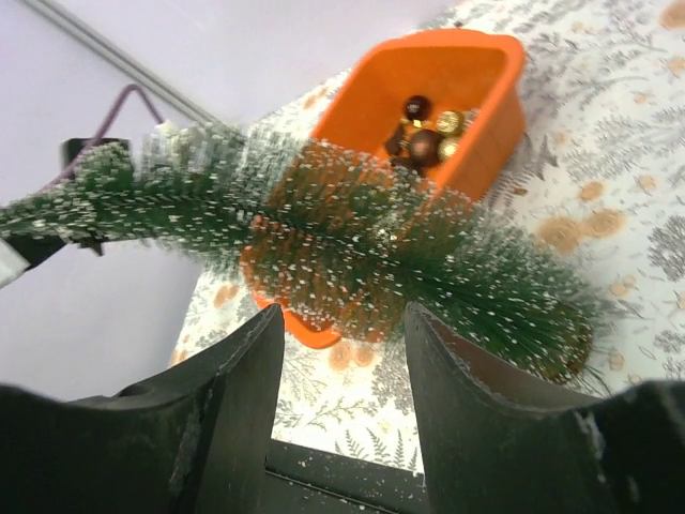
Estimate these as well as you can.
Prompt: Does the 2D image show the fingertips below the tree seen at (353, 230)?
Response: yes

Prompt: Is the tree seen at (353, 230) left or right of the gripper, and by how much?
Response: right by 0.6 cm

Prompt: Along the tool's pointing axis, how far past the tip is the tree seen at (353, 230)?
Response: approximately 7.2 cm

